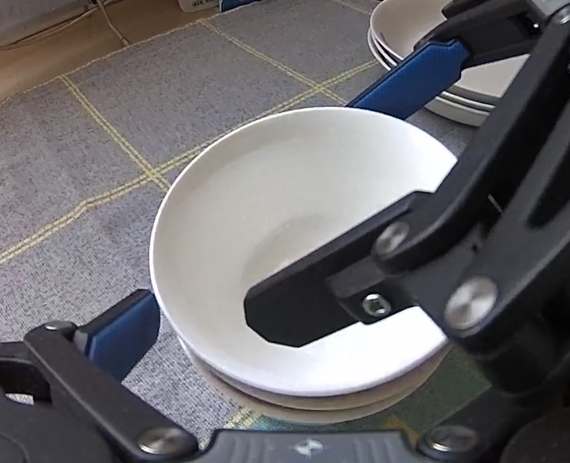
180 mm — is the spot at (417,201) closer than that to the camera?
Answer:
Yes.
Figure out whether the spot at (515,29) or the white bowl at (288,238) is nearer the camera.
Answer:
The spot at (515,29).
Depth reading at the spot at (544,93)? No need to be exact.
Answer:
Approx. 76 mm.
